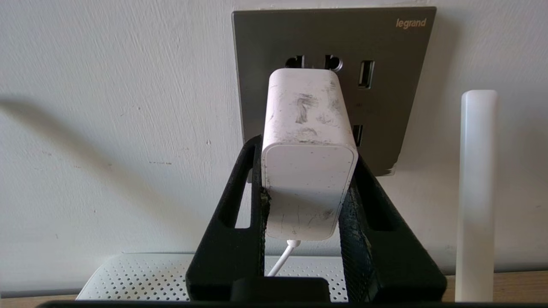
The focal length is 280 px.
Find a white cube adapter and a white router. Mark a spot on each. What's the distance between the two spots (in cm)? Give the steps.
White cube adapter: pixel (308, 150), depth ≈ 8.7 cm
White router: pixel (141, 273), depth ≈ 18.8 cm
Offset in the image plane ≈ 12.8 cm
Depth offset = 18.8 − 8.7 = 10.1 cm
Total distance = √(offset in the image plane² + depth offset²) = √(12.8² + 10.1²) = 16.3 cm
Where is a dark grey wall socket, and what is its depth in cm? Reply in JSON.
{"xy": [333, 38], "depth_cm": 12.0}
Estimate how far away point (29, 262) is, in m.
0.202
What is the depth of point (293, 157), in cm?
8.9
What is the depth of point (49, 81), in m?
0.136
